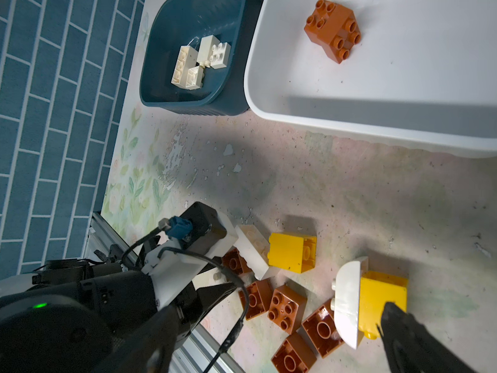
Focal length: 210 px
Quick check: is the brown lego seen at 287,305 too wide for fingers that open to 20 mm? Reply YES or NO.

YES

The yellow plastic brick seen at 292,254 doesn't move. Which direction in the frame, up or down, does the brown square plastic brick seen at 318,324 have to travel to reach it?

Up

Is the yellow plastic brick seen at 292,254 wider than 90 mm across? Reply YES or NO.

NO

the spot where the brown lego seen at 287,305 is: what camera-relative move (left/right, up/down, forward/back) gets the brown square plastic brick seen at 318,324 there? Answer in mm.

27 mm to the left; 8 mm up; 17 mm forward

